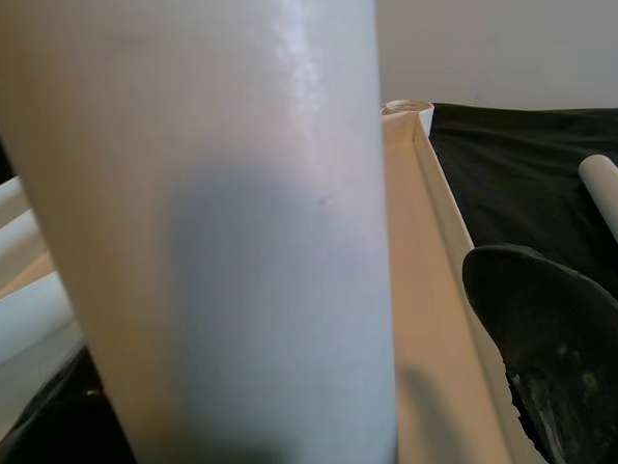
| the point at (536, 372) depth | 71 millimetres |
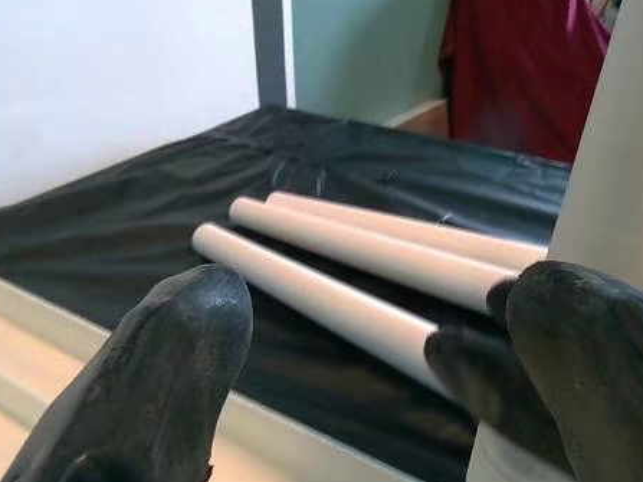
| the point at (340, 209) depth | 534 millimetres |
